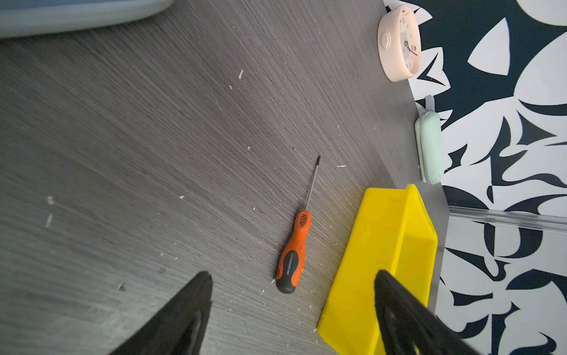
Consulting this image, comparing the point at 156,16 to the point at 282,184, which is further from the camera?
the point at 282,184

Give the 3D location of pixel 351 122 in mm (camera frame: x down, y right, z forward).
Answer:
(-77, 107, 330)

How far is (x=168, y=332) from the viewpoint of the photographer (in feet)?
0.207

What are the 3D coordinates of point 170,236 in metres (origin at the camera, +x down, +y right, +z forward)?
(0.047, -0.093, 0.156)

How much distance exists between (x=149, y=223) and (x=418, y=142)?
60.6cm

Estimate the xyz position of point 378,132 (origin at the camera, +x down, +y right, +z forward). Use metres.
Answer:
(-0.074, 0.180, 0.393)

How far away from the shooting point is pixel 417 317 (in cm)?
6.5

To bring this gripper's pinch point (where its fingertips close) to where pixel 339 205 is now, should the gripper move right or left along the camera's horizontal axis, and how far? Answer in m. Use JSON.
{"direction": "right", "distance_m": 0.081}

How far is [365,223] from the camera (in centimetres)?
31.6

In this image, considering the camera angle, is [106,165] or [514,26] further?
[514,26]

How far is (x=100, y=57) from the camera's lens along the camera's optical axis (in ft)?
0.425

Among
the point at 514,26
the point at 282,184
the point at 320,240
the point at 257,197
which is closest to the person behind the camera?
the point at 257,197

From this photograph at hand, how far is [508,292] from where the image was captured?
60.4 centimetres

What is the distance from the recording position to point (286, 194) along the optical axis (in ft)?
0.771

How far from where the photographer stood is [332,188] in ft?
0.964

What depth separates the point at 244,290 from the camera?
198 mm

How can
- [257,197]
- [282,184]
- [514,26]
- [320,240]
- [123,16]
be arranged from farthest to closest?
1. [514,26]
2. [320,240]
3. [282,184]
4. [257,197]
5. [123,16]

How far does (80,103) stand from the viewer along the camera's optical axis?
12.3 cm

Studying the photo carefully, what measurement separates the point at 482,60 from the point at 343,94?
1.225 ft

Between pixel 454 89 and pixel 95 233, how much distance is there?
2.284 feet

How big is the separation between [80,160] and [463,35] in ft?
2.084

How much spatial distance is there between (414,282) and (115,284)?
1.436ft

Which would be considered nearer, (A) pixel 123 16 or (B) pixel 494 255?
(A) pixel 123 16

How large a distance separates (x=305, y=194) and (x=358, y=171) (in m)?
0.134

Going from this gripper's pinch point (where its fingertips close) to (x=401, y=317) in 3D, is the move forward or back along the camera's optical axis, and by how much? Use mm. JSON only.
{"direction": "back", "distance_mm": 22}

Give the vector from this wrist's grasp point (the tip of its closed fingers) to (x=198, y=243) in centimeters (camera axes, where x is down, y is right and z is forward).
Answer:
(0.6, -7.5, 7.6)

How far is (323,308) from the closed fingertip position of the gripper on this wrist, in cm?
23.0
